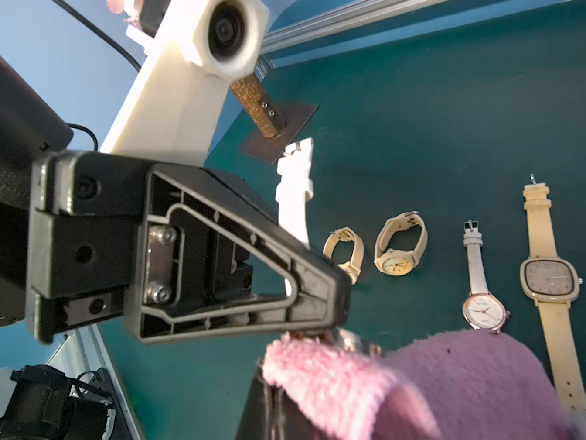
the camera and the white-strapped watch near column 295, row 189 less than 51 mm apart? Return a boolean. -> False
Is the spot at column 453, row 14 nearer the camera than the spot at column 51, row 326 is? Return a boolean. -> False
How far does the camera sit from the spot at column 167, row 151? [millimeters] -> 117
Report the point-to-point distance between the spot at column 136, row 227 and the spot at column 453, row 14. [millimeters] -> 606
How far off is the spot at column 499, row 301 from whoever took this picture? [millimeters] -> 268
